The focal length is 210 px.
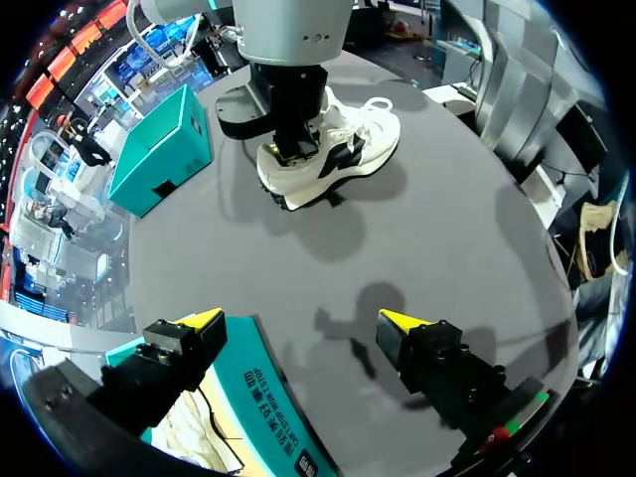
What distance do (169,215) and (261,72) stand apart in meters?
0.45

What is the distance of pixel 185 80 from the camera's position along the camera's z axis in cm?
287.1

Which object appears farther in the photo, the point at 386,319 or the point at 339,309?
the point at 339,309

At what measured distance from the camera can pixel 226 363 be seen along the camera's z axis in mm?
193

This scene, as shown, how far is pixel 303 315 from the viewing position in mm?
307

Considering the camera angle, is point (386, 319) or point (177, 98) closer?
point (386, 319)

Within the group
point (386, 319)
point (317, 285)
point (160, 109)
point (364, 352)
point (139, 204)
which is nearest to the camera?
point (386, 319)

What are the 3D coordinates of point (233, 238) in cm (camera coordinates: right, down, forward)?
(-14.8, 0.2, 38.0)

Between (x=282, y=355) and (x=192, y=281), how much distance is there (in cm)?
23.1

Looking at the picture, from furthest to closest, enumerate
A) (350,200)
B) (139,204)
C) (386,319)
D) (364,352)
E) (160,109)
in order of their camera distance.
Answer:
(160,109) > (139,204) > (350,200) > (364,352) > (386,319)

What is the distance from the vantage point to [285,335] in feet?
0.99

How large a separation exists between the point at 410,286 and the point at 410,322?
0.22 m

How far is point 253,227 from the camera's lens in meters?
0.38

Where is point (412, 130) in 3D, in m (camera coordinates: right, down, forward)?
(0.225, -0.237, 0.383)

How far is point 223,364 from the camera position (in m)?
0.19

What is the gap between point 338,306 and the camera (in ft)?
0.99

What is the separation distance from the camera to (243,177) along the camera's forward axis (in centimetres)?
42.9

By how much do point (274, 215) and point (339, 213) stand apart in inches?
4.59

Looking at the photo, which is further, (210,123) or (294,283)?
(210,123)

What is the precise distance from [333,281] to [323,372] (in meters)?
0.14

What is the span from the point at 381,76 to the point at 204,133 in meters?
0.56

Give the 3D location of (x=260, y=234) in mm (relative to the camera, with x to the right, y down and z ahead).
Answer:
(-91, -7, 371)

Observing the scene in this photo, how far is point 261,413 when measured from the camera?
181 millimetres
